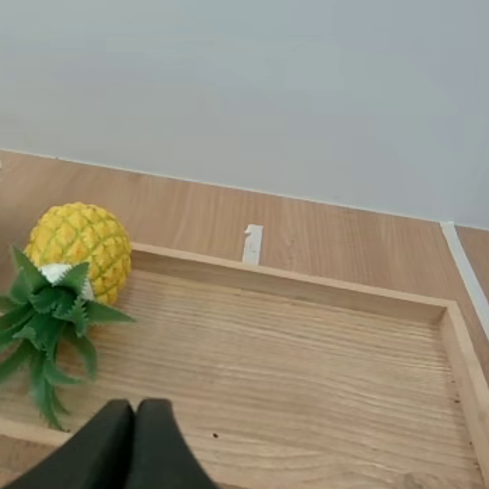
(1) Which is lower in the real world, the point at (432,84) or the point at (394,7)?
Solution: point at (432,84)
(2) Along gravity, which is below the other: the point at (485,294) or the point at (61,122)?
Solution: point at (485,294)
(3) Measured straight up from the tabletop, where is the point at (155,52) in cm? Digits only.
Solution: 10.5
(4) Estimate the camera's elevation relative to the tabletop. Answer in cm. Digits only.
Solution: 21.8
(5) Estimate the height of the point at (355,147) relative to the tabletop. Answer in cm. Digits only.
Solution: 5.4
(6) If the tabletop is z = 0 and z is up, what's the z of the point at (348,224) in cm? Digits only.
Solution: 0.0
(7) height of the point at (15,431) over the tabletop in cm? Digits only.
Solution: 2.3
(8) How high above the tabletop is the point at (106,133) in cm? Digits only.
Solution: 3.1
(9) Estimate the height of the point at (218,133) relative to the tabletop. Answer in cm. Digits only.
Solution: 4.7
